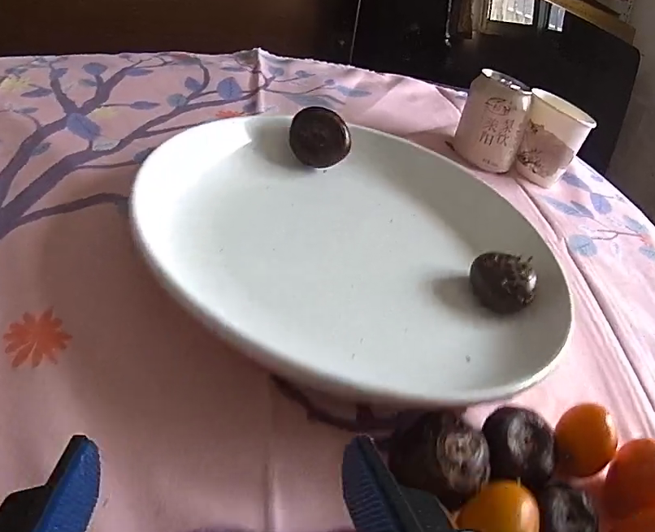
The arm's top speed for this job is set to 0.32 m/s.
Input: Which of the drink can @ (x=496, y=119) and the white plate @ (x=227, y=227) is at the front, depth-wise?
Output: The white plate
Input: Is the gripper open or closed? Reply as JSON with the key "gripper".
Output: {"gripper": "open"}
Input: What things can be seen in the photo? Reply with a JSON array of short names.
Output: ["white plate", "dark round fruits", "orange fruits", "drink can", "paper cup", "pink tablecloth", "gripper fingers"]
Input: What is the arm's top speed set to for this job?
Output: The arm's top speed is set to 0.32 m/s.
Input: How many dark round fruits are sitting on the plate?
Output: There are two dark round fruits on the plate.
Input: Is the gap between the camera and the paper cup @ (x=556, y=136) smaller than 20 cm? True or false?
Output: False
